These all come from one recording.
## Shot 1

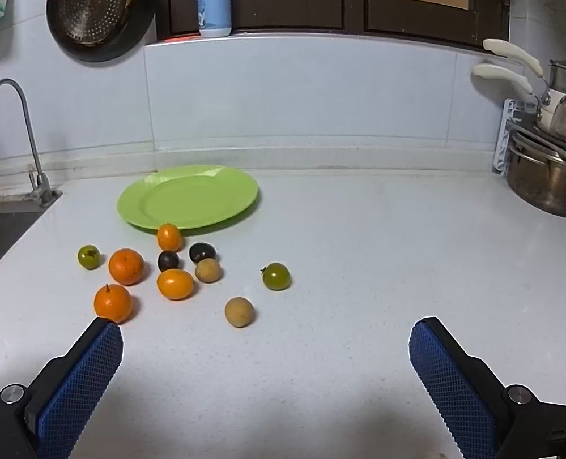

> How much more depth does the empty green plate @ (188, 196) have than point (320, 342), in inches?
9.3 inches.
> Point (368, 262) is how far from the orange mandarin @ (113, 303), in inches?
11.0 inches.
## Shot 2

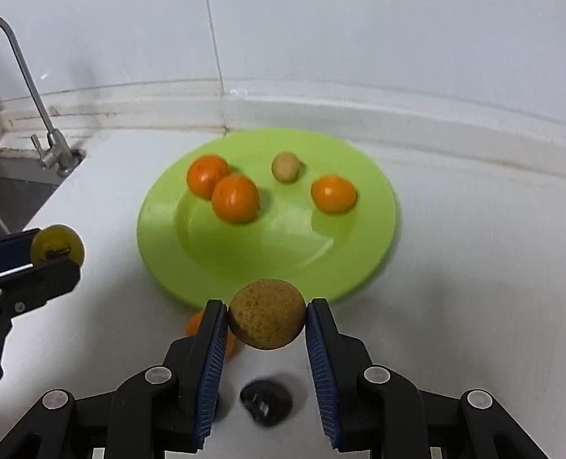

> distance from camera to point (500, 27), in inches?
9.4 inches.
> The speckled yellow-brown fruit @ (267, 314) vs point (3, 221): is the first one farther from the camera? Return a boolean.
False
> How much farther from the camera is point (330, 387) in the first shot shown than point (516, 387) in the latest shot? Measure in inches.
3.0 inches.
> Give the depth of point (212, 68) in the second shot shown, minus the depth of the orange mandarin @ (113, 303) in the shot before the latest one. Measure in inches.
2.6 inches.
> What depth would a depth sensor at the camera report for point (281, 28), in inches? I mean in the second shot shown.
12.0 inches.
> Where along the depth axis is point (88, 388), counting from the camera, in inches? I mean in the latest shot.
7.8 inches.
